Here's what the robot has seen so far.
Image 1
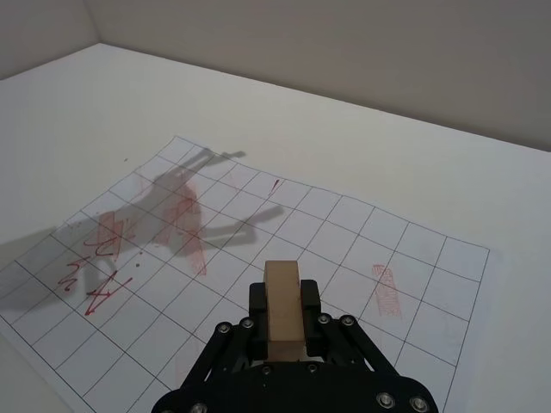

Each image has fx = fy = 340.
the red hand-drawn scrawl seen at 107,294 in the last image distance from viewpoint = 0.226 m
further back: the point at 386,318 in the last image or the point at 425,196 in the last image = the point at 425,196 in the last image
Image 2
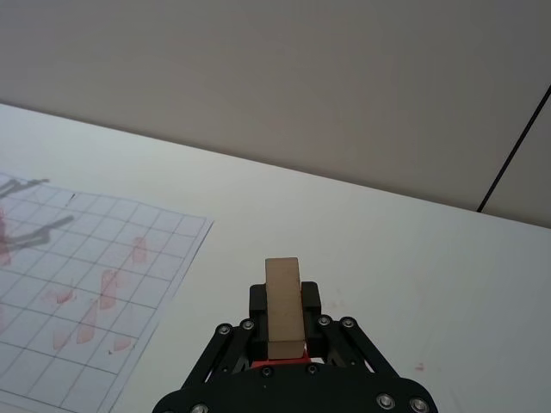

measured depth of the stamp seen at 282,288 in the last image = 0.162 m
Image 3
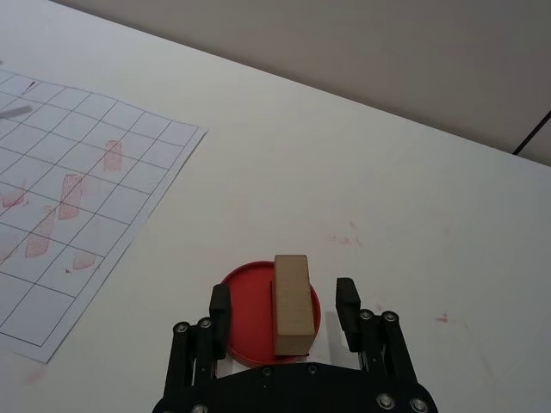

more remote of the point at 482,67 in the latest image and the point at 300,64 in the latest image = the point at 300,64 in the latest image
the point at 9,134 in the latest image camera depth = 0.272 m
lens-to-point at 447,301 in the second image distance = 0.323 m
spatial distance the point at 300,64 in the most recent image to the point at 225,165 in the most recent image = 0.175 m
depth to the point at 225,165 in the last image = 0.288 m
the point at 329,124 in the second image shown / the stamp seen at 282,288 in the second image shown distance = 0.304 m
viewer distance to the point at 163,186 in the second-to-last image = 0.405 m
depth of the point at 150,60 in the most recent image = 0.352 m
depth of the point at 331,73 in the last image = 0.382 m
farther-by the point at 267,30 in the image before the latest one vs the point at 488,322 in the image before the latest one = 0.060 m
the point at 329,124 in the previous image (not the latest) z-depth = 0.423 m
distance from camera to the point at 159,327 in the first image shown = 0.207 m
